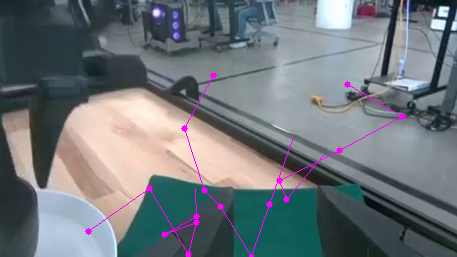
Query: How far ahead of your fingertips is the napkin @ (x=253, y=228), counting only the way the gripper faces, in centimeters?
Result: About 18.2 centimeters.
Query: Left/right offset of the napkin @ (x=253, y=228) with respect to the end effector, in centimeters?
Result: Left 0.1 centimeters.
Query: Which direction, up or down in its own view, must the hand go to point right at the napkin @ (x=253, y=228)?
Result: Down.
